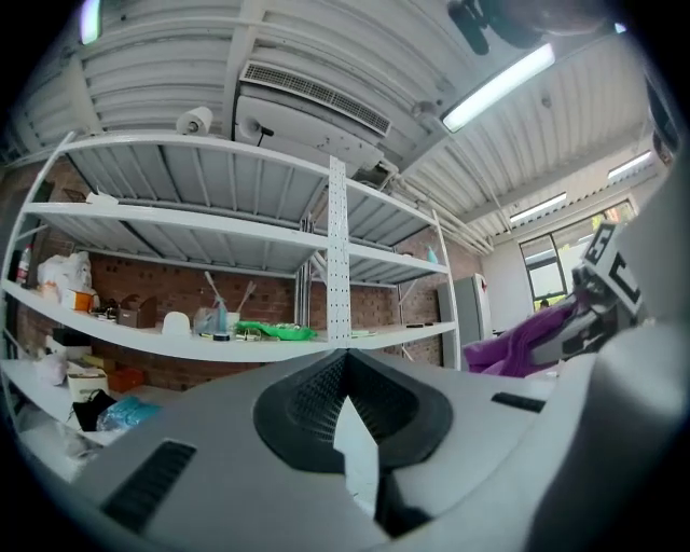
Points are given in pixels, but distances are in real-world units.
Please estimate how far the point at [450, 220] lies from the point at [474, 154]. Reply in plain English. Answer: The straight-line distance between the point at [450, 220] and the point at [474, 154] is 1.13 m.
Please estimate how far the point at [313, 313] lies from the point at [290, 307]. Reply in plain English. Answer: The straight-line distance between the point at [313, 313] and the point at [290, 307] is 0.18 m.
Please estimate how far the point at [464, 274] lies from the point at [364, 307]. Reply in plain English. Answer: The straight-line distance between the point at [464, 274] and the point at [364, 307] is 2.71 m.
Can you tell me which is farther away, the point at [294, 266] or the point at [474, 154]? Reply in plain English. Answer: Comparing how far the point at [294, 266] and the point at [474, 154] are from the camera, the farther is the point at [474, 154].
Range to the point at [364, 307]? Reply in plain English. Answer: The point at [364, 307] has a depth from the camera of 1.50 m.
